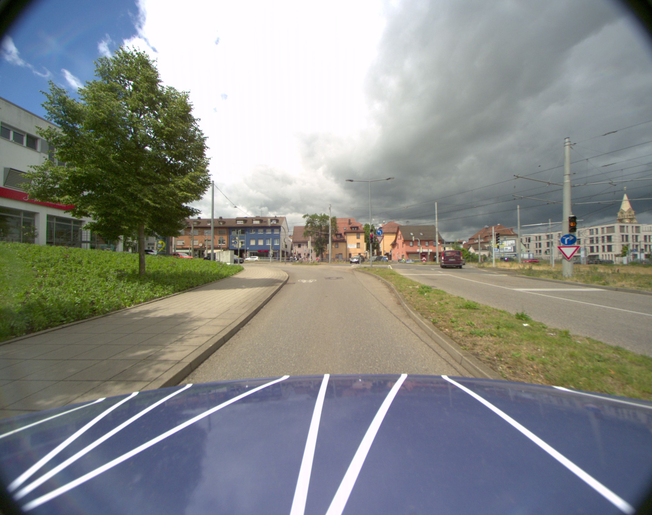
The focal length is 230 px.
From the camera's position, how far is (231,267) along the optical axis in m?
18.0

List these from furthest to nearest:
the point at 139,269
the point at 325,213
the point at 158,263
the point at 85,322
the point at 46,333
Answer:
the point at 325,213 → the point at 158,263 → the point at 139,269 → the point at 85,322 → the point at 46,333

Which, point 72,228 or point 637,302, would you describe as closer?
point 637,302

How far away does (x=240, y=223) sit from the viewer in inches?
2537

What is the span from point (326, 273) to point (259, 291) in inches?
375

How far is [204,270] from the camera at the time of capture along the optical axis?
1455cm

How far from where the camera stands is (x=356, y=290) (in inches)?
398

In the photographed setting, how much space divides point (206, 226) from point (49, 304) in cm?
6468

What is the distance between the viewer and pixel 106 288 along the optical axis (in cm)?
733

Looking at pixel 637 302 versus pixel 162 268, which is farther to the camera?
pixel 162 268

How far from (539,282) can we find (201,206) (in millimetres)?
16792

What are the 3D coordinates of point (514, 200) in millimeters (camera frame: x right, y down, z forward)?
(13243, -4216, 16188)

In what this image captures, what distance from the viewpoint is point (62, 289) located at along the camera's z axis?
6.92 m

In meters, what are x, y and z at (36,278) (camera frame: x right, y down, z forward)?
(-10.46, 0.66, 8.23)

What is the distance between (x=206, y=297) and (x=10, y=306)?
4189 millimetres

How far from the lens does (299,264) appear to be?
105 ft

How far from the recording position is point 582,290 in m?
9.45

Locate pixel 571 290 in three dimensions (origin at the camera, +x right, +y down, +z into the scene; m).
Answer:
(10.03, 1.25, 9.42)

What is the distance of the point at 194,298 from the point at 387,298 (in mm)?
6894

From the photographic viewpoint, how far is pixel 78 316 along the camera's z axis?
16.6ft

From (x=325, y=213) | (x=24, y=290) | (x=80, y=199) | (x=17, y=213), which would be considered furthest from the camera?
(x=325, y=213)

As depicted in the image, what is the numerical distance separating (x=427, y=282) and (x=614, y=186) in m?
18.6

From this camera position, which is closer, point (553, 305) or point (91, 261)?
point (553, 305)
